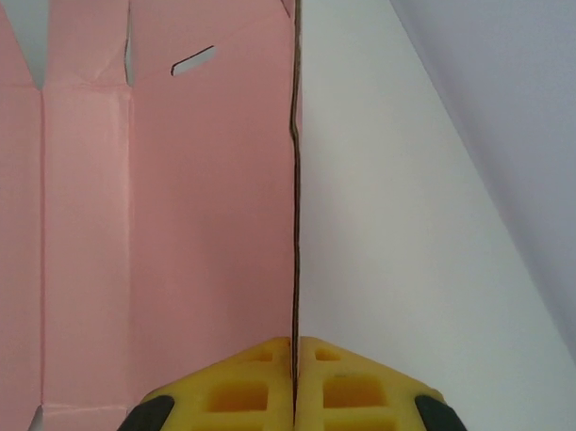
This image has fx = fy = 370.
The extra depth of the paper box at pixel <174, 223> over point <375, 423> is 0.16 m.
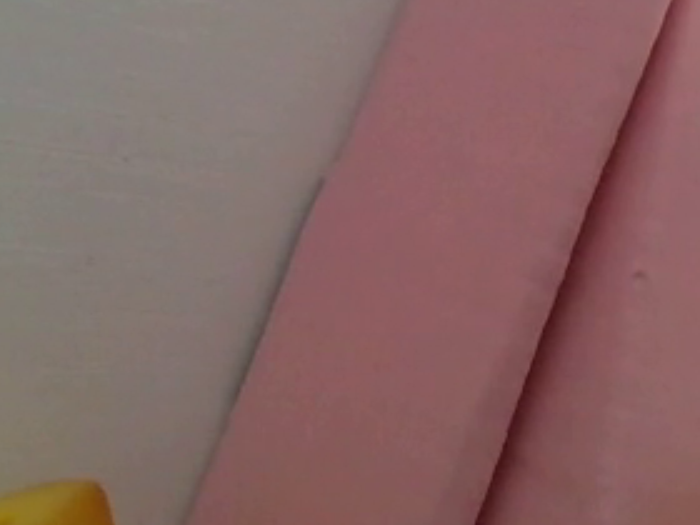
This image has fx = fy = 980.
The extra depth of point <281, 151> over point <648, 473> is 0.03 m.
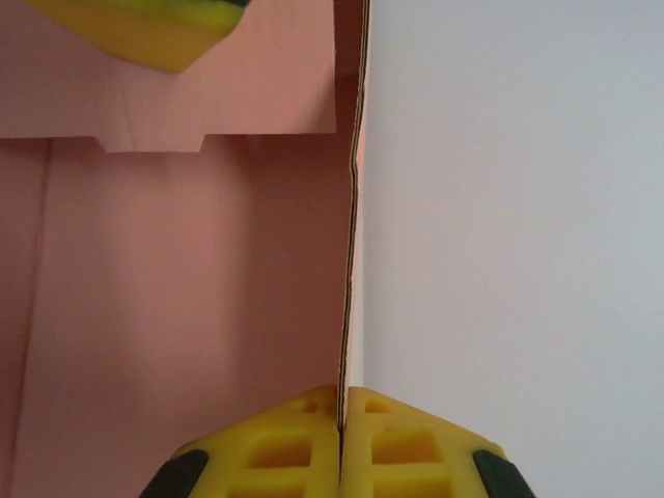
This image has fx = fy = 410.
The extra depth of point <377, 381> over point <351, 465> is 0.56 m.
